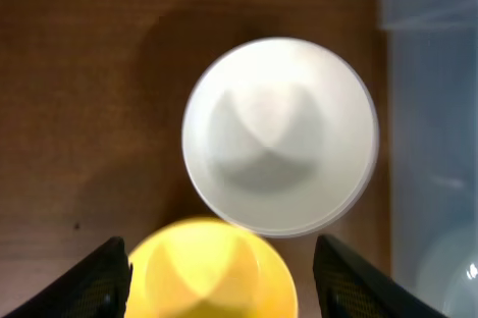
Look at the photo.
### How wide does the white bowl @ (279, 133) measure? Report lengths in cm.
Somewhere near 12 centimeters.

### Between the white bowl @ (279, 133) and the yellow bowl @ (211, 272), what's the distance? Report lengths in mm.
117 millimeters

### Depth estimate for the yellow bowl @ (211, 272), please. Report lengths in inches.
Roughly 10 inches.

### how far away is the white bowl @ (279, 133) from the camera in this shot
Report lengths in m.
About 0.25 meters from the camera.

